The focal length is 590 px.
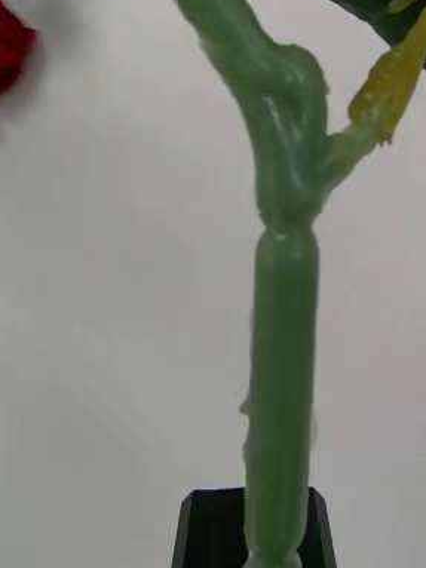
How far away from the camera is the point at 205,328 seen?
330 millimetres

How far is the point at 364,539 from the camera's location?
0.280 metres

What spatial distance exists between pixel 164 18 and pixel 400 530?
1.097 feet

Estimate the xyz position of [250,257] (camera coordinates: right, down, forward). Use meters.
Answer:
(0.021, -0.015, 0.327)

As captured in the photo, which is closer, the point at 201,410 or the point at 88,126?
the point at 201,410

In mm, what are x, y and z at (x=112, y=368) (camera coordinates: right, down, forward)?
(-58, 48, 351)

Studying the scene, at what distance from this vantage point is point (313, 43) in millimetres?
332

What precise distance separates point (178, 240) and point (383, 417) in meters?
0.149

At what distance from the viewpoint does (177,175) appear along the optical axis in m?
0.356

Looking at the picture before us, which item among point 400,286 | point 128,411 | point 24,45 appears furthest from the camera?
point 24,45

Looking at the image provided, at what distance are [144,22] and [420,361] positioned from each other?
284 millimetres

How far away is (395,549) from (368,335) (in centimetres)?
9.6

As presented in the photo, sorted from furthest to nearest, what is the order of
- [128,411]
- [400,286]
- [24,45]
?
1. [24,45]
2. [128,411]
3. [400,286]

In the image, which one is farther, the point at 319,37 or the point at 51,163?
the point at 51,163

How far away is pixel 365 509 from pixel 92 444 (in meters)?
0.155

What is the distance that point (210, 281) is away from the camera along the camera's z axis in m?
0.335

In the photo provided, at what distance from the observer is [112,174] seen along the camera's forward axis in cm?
37.7

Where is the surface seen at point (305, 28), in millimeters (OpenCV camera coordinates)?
(56, -155, 336)

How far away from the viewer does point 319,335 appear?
0.999ft

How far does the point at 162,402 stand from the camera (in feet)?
1.097

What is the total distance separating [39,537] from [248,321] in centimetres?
17.3

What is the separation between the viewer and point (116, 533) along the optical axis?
1.091ft

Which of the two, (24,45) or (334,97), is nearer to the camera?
(334,97)
